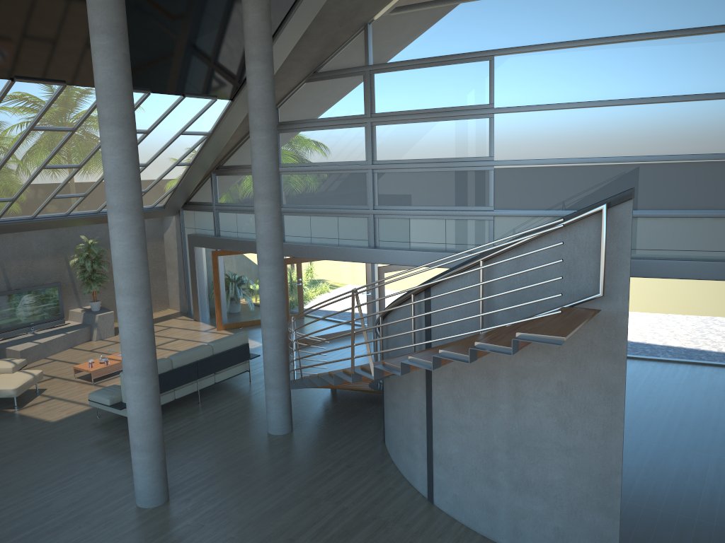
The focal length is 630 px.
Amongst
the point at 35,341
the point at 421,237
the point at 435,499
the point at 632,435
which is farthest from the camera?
the point at 35,341

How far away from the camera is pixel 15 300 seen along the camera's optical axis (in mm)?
13895

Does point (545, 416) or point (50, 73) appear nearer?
point (545, 416)

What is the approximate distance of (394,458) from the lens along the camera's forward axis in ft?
27.2

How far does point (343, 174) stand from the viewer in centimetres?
1275

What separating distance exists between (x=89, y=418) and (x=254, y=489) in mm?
3902

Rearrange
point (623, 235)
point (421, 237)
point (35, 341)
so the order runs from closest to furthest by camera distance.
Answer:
1. point (623, 235)
2. point (421, 237)
3. point (35, 341)

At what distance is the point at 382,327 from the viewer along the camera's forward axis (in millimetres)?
8111

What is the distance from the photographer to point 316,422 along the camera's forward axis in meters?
9.68

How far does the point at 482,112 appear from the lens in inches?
431

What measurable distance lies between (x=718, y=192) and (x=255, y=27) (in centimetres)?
731

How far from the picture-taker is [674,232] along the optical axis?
32.8 feet

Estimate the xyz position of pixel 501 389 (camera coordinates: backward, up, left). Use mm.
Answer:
(-6163, -1157, -1366)

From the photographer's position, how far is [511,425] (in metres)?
6.14

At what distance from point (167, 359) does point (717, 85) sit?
949cm

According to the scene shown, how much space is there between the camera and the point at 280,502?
7403mm

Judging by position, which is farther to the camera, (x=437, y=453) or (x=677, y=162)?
(x=677, y=162)

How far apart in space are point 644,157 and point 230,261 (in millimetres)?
9485

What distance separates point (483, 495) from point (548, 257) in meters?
2.64

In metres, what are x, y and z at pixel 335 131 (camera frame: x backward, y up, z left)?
(-12.68, 2.84, 0.54)

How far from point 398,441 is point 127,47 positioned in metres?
5.60

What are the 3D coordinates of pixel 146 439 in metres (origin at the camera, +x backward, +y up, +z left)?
(-7.24, -1.94, 2.49)

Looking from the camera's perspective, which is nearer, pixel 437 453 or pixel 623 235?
pixel 623 235
